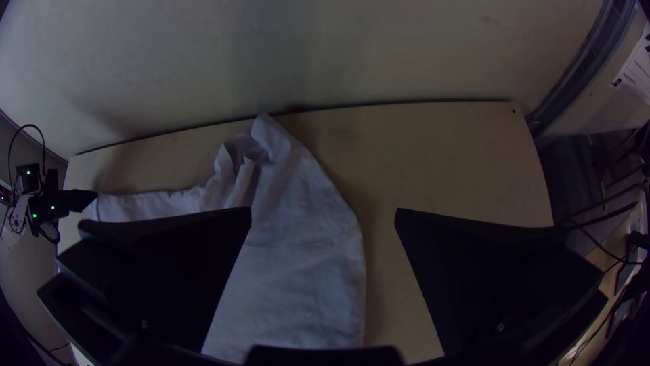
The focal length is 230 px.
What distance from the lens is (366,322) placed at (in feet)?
0.69

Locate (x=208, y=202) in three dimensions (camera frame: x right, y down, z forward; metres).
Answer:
(-0.153, 0.064, 0.279)

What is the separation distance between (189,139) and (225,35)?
193 millimetres

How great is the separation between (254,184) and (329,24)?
204mm

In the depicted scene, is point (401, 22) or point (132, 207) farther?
point (132, 207)

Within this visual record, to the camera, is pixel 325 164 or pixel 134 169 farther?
pixel 134 169

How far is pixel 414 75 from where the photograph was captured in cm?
28.3

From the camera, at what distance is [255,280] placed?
0.790 ft

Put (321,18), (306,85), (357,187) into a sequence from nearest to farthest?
(321,18) → (357,187) → (306,85)

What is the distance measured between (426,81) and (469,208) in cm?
18.0

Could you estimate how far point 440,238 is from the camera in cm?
6.9

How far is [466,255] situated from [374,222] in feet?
0.68

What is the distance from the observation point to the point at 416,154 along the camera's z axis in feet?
0.93

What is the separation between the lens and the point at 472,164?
0.869 ft

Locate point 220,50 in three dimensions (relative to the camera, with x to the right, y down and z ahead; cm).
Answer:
(-12.4, -12.5, 24.0)

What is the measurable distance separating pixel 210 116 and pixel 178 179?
120 millimetres

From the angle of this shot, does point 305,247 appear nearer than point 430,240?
No

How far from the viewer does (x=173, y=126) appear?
37.9 cm

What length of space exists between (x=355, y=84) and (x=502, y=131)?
0.24m

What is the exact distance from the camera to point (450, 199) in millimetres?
253

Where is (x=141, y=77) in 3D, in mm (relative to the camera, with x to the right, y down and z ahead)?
(-274, -116, 257)

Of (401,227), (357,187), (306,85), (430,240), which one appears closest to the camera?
(430,240)

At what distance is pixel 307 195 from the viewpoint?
275mm
